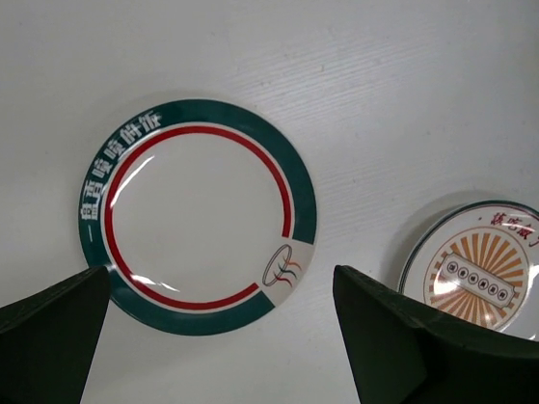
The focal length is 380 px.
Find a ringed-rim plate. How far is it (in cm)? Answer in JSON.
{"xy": [196, 216], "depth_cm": 32.4}
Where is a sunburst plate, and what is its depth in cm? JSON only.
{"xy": [486, 271], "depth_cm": 36.4}
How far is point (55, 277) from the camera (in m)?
0.32
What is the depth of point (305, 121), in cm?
32.7
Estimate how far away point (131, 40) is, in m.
0.30
